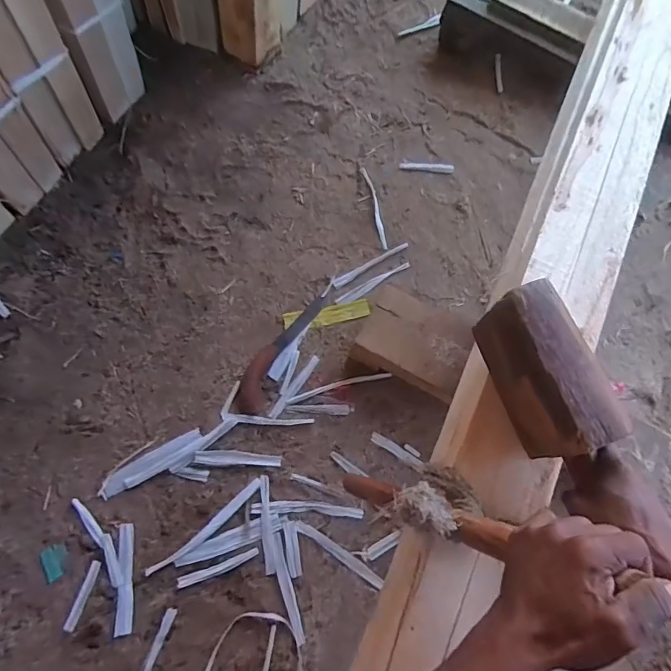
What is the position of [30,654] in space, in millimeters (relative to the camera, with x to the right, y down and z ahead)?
(-440, 461, 646)

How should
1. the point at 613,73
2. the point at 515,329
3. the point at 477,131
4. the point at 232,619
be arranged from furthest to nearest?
1. the point at 477,131
2. the point at 613,73
3. the point at 232,619
4. the point at 515,329

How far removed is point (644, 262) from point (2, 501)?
1277 millimetres

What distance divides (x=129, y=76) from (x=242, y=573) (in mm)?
975

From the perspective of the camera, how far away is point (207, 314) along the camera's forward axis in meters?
0.83

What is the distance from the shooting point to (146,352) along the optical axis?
80.3cm

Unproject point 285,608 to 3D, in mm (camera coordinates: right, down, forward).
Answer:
(-78, 425, 695)

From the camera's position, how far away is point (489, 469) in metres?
0.55

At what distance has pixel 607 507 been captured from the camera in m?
0.44

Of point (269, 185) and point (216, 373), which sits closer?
point (216, 373)

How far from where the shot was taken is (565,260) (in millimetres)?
645

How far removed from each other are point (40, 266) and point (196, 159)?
14.25 inches

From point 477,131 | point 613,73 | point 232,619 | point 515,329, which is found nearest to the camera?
point 515,329

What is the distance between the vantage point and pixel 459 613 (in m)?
0.50

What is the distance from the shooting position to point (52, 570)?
2.207 feet

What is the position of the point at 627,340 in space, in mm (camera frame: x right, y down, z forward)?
(568, 10, 872)

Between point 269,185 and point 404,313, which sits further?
point 269,185

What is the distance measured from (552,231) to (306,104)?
2.016 feet

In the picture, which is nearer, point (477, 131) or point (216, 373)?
point (216, 373)

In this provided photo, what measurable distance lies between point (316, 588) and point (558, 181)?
2.447 ft

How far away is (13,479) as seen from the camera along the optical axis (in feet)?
2.32

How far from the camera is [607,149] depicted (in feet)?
2.32

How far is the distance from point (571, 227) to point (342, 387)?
0.45 m
